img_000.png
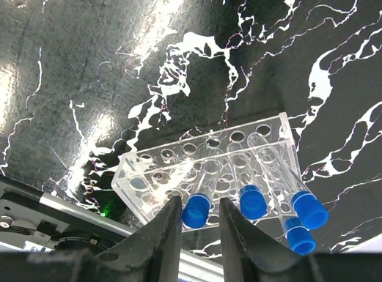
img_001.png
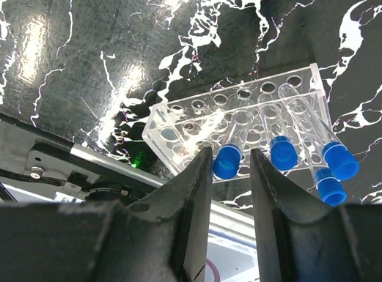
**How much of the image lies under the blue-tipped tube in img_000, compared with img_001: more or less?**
Less

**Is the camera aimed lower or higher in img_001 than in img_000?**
Lower

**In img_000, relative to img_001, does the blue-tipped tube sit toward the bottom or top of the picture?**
Bottom

